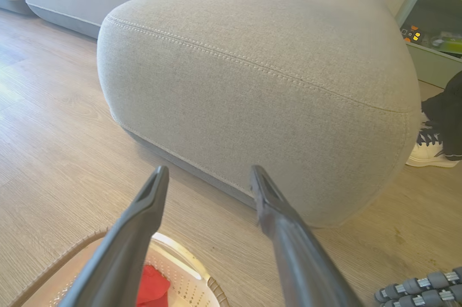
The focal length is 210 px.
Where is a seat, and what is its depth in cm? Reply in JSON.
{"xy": [264, 84], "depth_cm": 26.7}
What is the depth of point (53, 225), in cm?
42.2
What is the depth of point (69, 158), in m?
0.539
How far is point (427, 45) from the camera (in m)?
1.078
